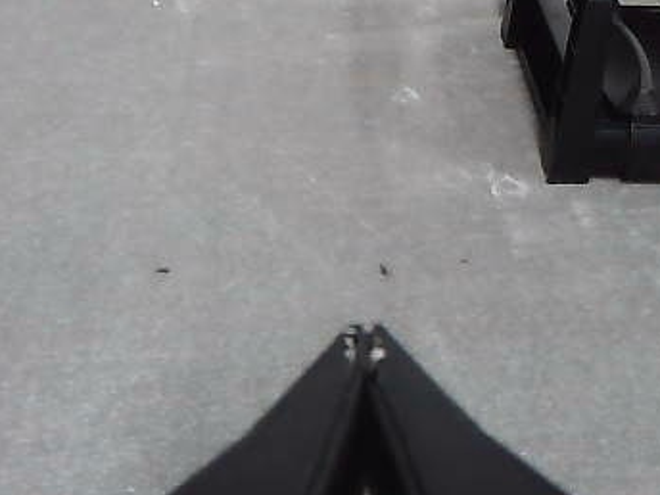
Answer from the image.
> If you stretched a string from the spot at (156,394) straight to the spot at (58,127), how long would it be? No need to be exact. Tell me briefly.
About 6 inches apart.
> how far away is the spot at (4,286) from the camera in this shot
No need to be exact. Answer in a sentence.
It's roughly 11 inches from the lens.
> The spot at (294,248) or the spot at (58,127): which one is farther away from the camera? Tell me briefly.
Probably the spot at (58,127).
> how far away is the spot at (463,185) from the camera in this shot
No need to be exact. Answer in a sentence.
It's roughly 13 inches from the lens.
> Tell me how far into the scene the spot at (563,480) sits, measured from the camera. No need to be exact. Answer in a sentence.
Its depth is about 9 inches.
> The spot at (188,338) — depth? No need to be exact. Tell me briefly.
Maybe 11 inches.
